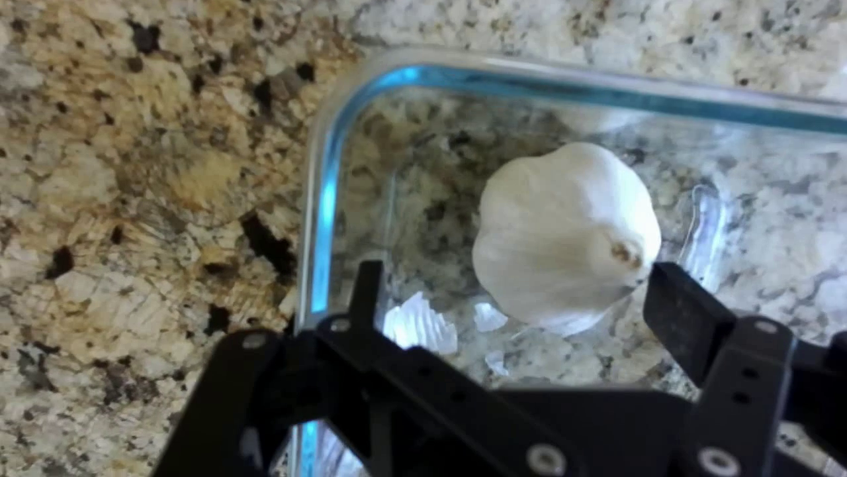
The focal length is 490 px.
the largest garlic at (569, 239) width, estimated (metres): 0.062
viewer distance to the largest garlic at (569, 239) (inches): 6.0
